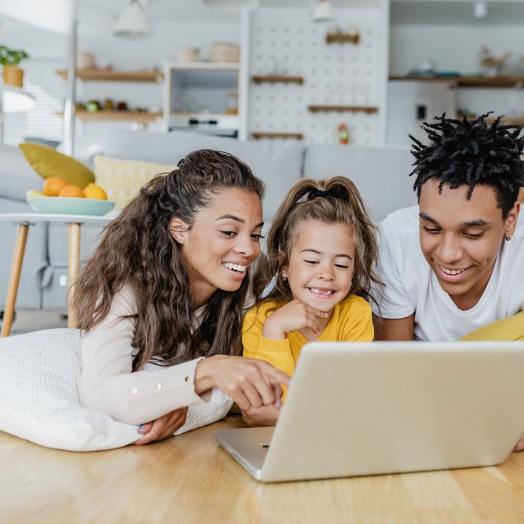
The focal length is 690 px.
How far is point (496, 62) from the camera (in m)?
6.379
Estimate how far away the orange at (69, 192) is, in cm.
207.6
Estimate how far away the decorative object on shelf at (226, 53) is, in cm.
617.2
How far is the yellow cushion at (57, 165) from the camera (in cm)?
290.0
